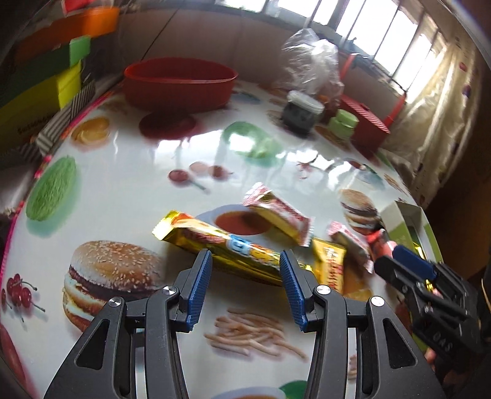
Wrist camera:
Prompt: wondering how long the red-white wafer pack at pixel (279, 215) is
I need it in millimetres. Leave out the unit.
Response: 76

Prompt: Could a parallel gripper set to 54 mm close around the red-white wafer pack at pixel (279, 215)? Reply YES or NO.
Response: YES.

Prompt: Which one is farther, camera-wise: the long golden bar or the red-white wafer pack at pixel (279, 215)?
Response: red-white wafer pack

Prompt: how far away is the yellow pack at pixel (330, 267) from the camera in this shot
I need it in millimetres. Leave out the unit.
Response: 147

